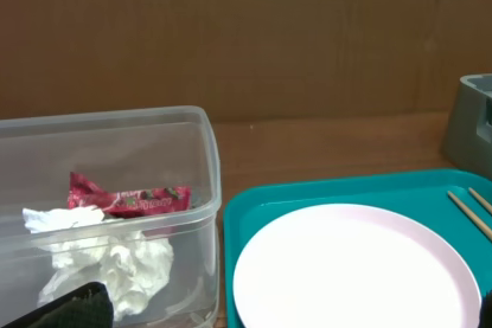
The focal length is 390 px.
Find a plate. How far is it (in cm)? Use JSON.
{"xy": [358, 295], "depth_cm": 30.2}
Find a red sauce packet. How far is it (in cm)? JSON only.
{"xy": [126, 204], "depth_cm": 34.2}
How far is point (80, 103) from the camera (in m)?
0.567
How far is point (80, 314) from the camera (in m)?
0.082
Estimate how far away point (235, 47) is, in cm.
56.0
